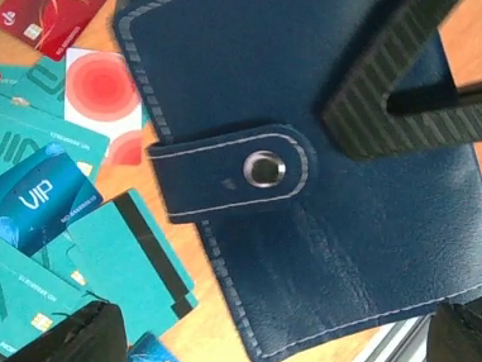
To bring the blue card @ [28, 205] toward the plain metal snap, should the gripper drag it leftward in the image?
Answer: no
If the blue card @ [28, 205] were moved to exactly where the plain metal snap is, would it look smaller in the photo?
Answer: no
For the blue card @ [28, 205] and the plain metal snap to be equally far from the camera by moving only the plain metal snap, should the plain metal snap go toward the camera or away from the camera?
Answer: away from the camera
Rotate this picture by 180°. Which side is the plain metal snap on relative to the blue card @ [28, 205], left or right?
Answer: left
